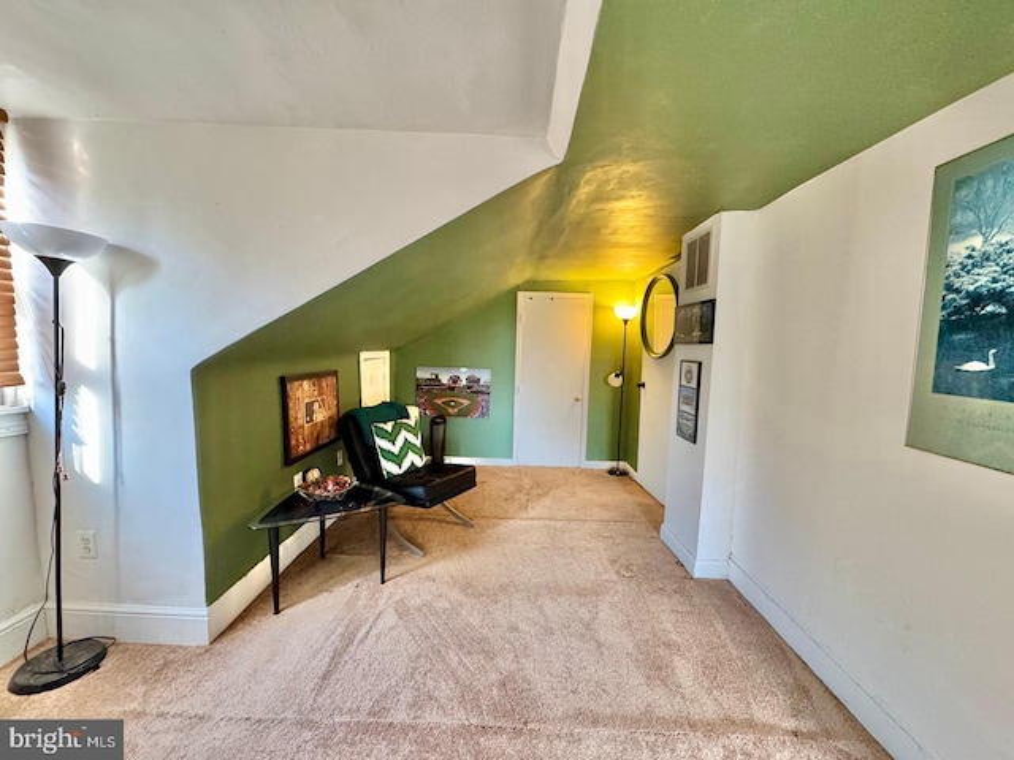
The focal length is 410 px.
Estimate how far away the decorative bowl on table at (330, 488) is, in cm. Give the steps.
Edge pixels: (298, 487), (355, 485)
Actual size ≈ 31.0 cm
Size in the image = √((355 - 298)² + (487 - 485)²) = 57 px
Depth = focal length · actual size / size in the image = 410 · 31.0 / 57 = 223.0 cm
